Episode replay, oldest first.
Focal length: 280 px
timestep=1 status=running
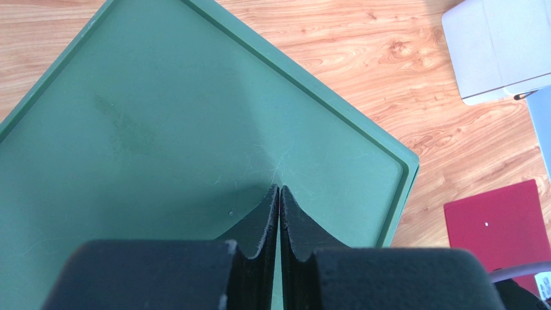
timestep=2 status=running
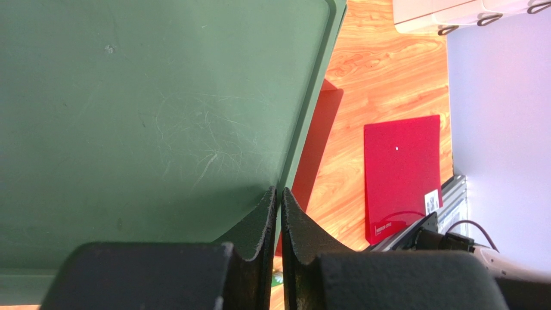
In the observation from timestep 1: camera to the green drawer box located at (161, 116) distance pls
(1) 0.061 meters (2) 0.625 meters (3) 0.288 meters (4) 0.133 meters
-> (4)
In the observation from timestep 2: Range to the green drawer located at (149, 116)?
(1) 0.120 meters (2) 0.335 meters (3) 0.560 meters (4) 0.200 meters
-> (1)
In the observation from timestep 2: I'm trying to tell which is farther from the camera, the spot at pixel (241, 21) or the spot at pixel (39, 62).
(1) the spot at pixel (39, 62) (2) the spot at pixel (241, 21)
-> (2)
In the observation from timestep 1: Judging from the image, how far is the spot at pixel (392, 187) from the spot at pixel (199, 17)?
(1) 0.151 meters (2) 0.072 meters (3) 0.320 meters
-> (1)
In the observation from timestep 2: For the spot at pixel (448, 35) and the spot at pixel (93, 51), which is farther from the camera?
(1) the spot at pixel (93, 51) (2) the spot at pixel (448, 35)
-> (2)
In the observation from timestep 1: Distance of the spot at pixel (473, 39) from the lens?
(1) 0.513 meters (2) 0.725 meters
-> (1)
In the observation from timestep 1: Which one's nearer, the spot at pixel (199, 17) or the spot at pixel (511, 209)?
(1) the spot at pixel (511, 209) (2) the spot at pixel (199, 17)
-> (2)
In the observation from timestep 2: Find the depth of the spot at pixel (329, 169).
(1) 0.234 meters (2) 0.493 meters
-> (2)
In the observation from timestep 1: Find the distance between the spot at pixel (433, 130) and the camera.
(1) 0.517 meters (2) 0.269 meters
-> (1)
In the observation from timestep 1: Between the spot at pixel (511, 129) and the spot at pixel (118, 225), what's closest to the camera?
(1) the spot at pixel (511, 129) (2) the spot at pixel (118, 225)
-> (2)
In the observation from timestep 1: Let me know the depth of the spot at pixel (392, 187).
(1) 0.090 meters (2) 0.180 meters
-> (2)
